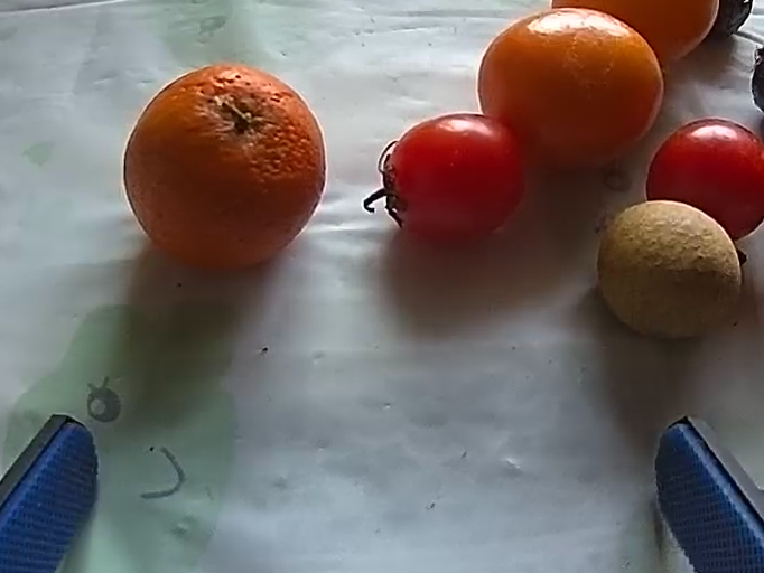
In this photo, the way the lone orange @ (x=225, y=166) must go, left or right, to reach the tan kiwi-like fruit @ (x=671, y=269) is right.
Vertical direction of the lone orange @ (x=225, y=166) from the tan kiwi-like fruit @ (x=671, y=269) in the frame: up
